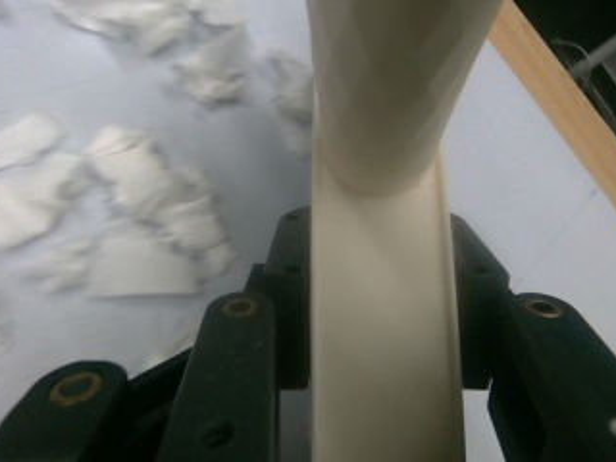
Of the two, the surface at (509,102) and the surface at (160,339), the farther is the surface at (509,102).
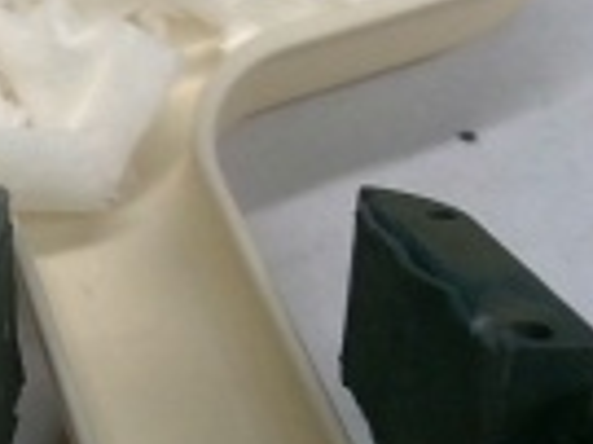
Of the two, the dustpan handle seen at (199,441) and the surface at (555,142), the farther is the surface at (555,142).
